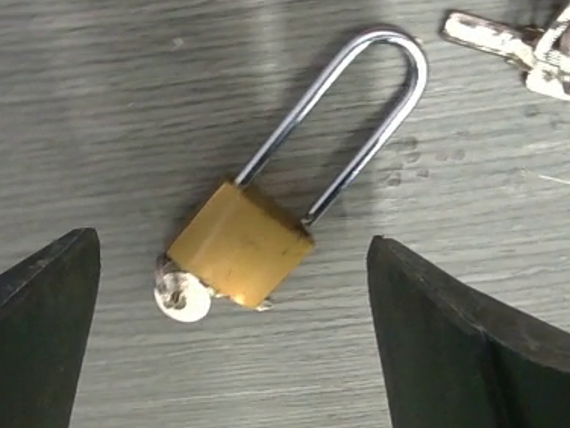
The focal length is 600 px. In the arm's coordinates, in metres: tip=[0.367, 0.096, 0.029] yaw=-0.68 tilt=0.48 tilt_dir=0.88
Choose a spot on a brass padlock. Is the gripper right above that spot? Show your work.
Brass padlock: pixel (244, 242)
Spot straight below the gripper: (230, 236)
Offset right in the image ≈ 0.003 m
Offset up in the image ≈ -0.001 m
Image right, in the arm's axes = (cos(yaw), sin(yaw)) = (cos(-0.68), sin(-0.68)) = (0.778, -0.629)
Image up, in the arm's axes = (-sin(yaw), cos(yaw)) = (0.629, 0.778)
Move = offset right · image right + offset up · image up = 0.003 · (0.778, -0.629) + (-0.001) · (0.629, 0.778) = (0.002, -0.003) m
Target = tip + move = (0.367, 0.096) + (0.002, -0.003) = (0.369, 0.093) m
Length of the move = √(0.002² + (-0.003)²) = 0.004 m
Lined up (within 0.02 m)? 0.004 < 0.02, so yes
